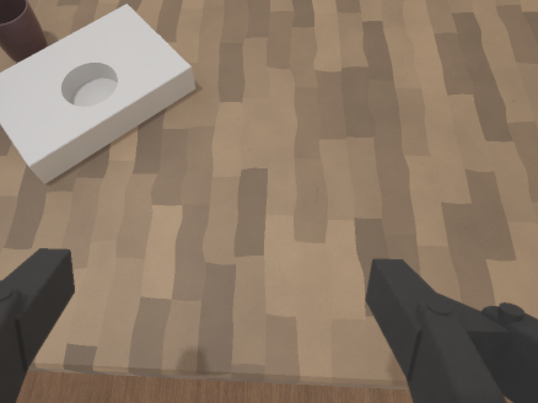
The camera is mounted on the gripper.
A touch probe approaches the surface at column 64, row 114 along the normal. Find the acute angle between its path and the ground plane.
90 deg
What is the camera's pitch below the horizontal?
64 deg
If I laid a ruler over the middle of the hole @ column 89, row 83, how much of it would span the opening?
3.3 centimetres
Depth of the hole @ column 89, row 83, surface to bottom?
1.3 centimetres
